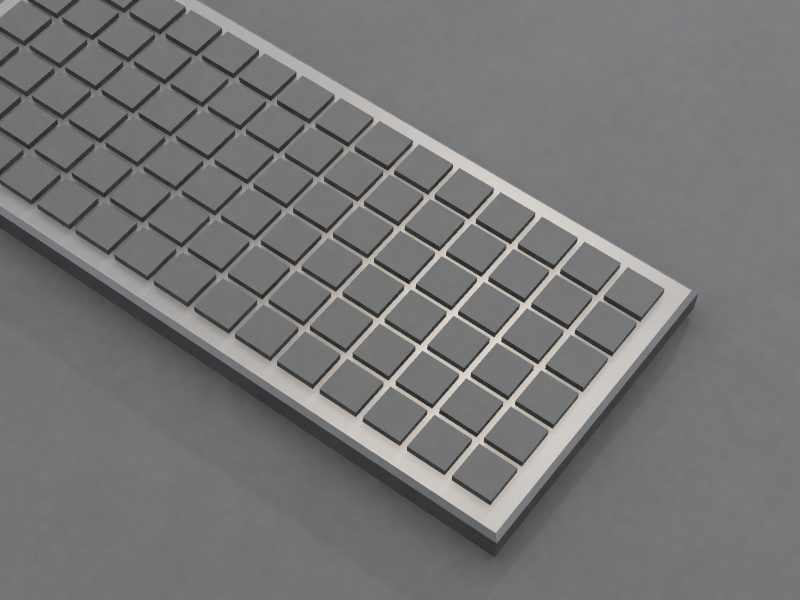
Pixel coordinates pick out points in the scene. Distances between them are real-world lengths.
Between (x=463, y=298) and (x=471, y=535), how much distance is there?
9.3cm

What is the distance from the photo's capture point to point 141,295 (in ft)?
2.216

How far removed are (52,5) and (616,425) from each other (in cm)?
28.5

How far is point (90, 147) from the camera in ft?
2.333

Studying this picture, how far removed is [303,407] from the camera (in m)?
0.651

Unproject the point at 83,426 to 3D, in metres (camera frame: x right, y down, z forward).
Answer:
(-0.112, 0.045, 0.659)

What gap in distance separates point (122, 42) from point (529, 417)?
0.755 ft

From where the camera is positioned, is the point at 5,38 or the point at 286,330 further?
the point at 5,38

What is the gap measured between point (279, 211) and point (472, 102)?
10.4 cm

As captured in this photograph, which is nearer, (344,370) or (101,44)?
(344,370)

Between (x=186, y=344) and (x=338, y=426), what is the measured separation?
0.067 m

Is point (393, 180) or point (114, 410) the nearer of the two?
point (114, 410)

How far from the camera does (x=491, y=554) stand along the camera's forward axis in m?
0.633

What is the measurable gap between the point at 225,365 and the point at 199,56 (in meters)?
0.145

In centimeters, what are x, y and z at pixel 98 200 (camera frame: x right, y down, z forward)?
(-11.3, -3.7, 69.8)

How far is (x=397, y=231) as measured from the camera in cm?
69.6

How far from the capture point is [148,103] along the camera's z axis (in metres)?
0.724

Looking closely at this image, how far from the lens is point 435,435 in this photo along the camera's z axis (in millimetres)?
642

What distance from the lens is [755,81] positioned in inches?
30.07

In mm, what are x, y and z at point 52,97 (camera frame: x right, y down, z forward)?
(-135, -79, 724)

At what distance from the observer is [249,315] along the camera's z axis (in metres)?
0.672
